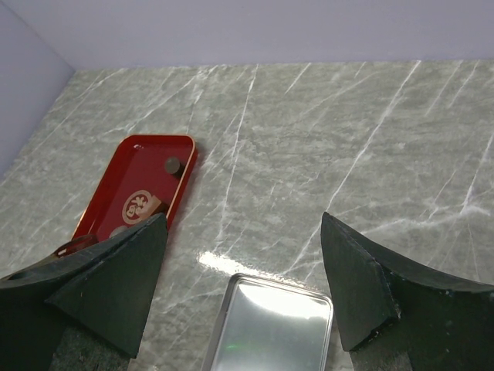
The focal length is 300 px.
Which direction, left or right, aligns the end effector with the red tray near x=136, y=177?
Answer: left
